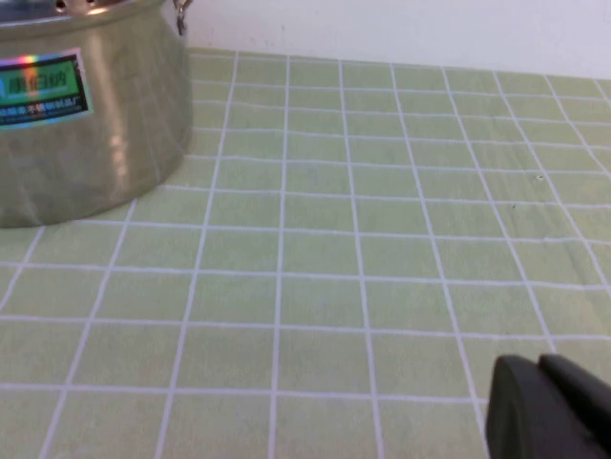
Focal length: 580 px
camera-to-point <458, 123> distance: 19 inches
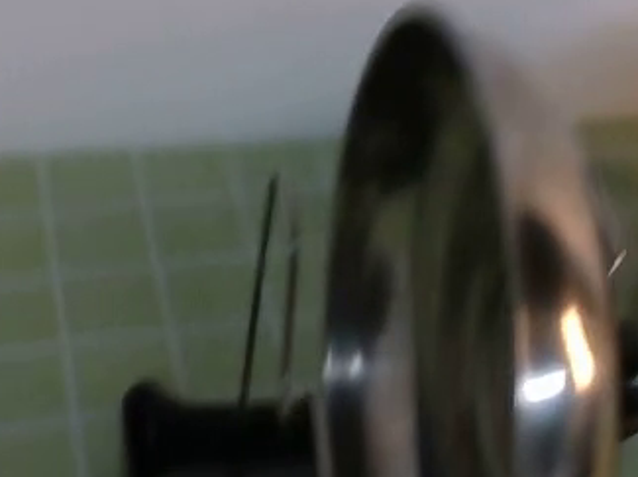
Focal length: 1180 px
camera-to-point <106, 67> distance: 24 inches
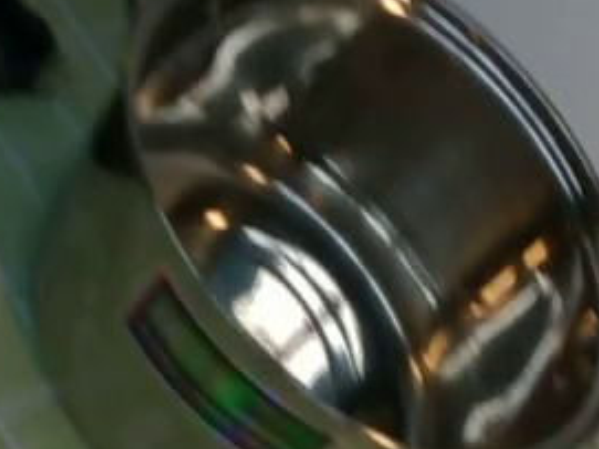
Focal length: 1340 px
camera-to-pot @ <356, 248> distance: 25 inches
